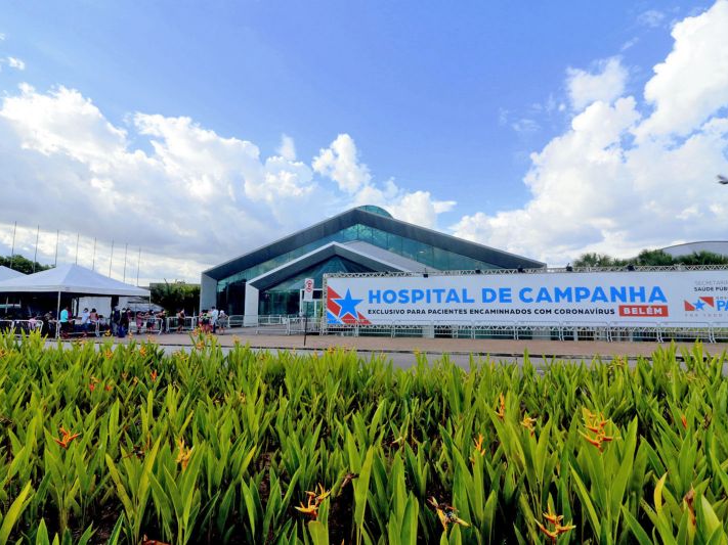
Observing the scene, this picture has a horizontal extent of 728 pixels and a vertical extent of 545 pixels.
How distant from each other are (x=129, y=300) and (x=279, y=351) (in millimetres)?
52905

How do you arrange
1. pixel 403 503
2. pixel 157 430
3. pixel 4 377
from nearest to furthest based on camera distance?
pixel 403 503
pixel 157 430
pixel 4 377

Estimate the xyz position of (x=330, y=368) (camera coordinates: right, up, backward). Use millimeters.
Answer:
(-330, -940, -3897)

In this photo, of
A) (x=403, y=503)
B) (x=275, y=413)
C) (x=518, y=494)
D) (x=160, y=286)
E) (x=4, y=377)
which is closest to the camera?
(x=403, y=503)

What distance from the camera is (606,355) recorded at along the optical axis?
47.5 ft

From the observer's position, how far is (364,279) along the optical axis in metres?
23.3

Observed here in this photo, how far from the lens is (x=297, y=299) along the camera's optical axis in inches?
1249

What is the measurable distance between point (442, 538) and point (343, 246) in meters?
29.2

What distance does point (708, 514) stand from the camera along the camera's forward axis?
44.1 inches

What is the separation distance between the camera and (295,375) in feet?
12.1

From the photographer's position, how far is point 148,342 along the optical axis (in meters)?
4.90

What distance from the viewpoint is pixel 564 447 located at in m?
1.63

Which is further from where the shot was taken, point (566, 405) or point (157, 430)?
point (566, 405)

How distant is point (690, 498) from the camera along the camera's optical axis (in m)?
1.26

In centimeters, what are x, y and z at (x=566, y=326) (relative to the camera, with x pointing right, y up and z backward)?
(1021, -275, -2028)

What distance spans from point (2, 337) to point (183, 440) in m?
4.85

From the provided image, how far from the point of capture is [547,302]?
67.5 feet

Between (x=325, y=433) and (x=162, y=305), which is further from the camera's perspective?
(x=162, y=305)

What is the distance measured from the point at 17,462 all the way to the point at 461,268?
30.6 metres

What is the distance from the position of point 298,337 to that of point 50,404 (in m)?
20.3

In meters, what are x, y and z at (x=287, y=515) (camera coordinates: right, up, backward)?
(-0.32, -1.02, -1.67)

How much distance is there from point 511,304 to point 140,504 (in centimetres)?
2141

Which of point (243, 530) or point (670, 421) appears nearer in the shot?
point (243, 530)
